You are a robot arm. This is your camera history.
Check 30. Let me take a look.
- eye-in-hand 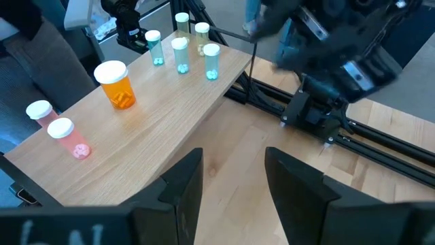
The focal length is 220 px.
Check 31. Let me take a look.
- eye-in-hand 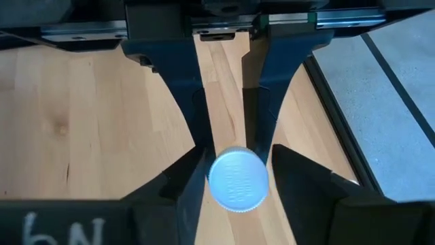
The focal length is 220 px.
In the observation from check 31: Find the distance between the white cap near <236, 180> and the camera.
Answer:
Its depth is about 9.1 centimeters.
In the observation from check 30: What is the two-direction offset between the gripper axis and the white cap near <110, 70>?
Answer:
16.5 centimeters left and 1.2 centimeters up.
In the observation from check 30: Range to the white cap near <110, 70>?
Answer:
Maybe 31.8 centimeters.
